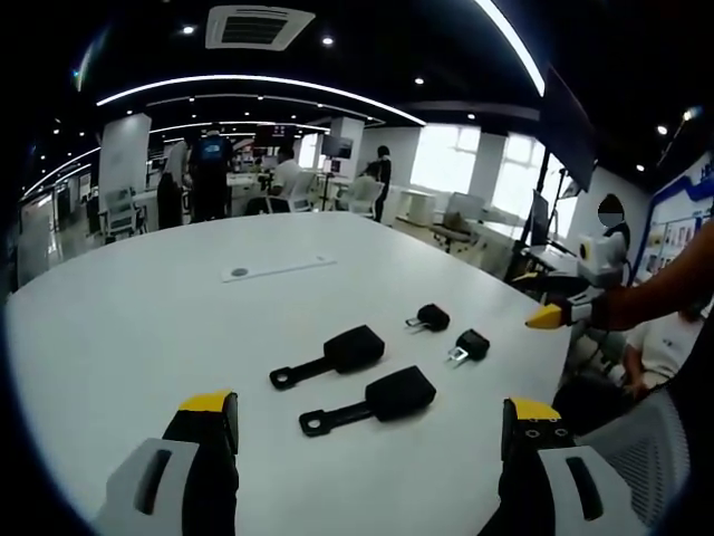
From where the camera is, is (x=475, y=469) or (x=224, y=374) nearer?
(x=475, y=469)

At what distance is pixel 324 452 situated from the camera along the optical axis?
0.195m

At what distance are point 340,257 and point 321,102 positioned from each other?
19.702ft

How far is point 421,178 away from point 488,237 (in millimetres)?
4048

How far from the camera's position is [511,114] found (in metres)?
2.877

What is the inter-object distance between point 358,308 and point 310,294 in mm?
104

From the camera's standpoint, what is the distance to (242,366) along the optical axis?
272 mm

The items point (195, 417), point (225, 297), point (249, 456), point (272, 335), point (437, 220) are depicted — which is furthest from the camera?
point (437, 220)

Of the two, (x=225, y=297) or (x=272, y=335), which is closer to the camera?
(x=272, y=335)

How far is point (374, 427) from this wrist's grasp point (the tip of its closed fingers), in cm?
15.4

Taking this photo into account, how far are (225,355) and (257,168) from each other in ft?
11.835

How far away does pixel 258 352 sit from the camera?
303 millimetres

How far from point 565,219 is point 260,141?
532.3cm

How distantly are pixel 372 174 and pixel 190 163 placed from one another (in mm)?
2627

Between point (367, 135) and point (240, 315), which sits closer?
point (240, 315)

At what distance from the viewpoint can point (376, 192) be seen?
3.267m

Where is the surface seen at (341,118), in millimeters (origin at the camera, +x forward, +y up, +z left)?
(5376, 4709, 759)

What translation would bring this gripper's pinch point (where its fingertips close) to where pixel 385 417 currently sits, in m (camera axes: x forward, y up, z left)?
(0.117, -0.085, -0.015)

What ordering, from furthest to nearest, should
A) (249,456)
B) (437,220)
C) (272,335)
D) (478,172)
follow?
(478,172) → (437,220) → (272,335) → (249,456)

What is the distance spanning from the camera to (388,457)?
20.1 centimetres

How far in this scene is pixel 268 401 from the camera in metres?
0.237

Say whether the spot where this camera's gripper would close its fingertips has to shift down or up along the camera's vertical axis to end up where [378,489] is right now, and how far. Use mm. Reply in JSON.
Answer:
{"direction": "down", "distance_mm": 136}

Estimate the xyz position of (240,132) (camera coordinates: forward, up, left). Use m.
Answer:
(4.768, 4.267, 3.549)

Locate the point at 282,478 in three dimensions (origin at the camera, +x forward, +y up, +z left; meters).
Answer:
(0.158, -0.181, 0.082)

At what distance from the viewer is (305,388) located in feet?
0.878

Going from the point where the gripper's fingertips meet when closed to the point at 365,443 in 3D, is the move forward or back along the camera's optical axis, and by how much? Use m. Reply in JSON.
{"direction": "forward", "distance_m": 0.097}

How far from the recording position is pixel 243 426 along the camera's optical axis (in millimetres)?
198
